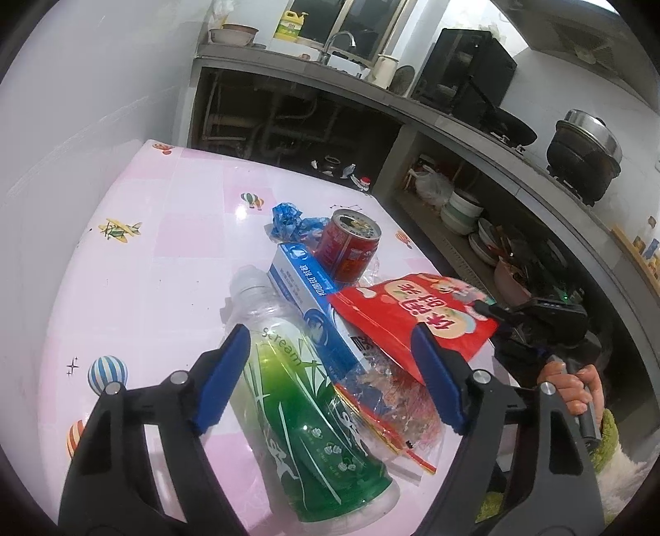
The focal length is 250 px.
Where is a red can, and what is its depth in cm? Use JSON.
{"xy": [351, 243], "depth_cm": 26.6}
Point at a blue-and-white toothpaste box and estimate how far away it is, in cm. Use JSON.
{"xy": [309, 297], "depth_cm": 23.8}
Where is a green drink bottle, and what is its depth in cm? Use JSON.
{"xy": [297, 396], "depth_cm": 14.6}
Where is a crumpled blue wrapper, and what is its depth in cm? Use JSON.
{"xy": [293, 218], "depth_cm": 35.2}
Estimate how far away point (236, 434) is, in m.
0.153
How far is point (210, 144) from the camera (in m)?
1.361
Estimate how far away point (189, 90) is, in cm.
76.8
